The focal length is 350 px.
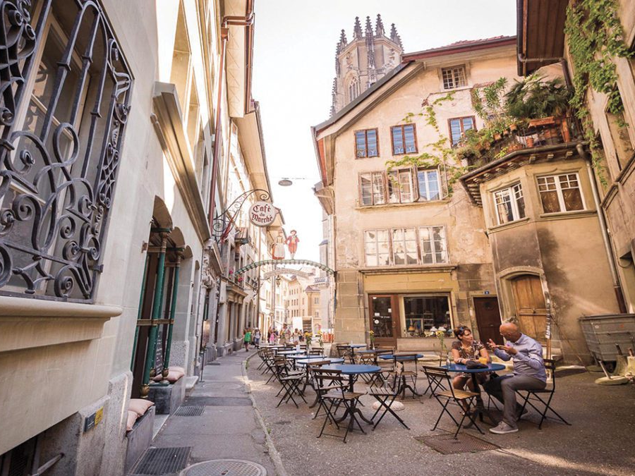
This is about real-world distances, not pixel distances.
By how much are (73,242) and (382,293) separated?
15.1 m

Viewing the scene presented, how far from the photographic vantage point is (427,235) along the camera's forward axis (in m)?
16.6

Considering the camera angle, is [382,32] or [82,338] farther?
[382,32]

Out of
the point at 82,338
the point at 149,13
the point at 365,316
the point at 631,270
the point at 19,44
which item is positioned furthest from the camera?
the point at 365,316

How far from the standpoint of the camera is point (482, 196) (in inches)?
565

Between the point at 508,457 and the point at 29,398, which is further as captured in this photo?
the point at 508,457

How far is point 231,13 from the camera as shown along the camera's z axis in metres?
10.8

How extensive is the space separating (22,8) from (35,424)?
2.27 metres

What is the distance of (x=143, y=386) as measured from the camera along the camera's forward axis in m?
5.20

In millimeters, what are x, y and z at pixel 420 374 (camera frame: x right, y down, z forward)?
(3178, 4191, 10727)

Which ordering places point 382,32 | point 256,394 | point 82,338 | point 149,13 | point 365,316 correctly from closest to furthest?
1. point 82,338
2. point 149,13
3. point 256,394
4. point 365,316
5. point 382,32

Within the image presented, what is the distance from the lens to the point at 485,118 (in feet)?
51.7

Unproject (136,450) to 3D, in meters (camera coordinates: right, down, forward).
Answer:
(-2.02, 2.38, 3.85)

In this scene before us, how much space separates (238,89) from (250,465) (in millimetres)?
13023

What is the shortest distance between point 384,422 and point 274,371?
15.8 feet

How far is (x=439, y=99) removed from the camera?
18473 millimetres

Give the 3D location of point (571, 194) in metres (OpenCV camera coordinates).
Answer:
(9.01, -1.52, 12.42)

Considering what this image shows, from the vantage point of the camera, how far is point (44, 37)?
2.29 metres

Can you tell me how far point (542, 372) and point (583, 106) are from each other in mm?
10210

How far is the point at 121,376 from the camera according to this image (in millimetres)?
3427

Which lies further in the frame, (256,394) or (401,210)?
(401,210)

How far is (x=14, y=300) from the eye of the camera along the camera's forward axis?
1615mm

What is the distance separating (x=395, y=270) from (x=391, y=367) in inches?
215
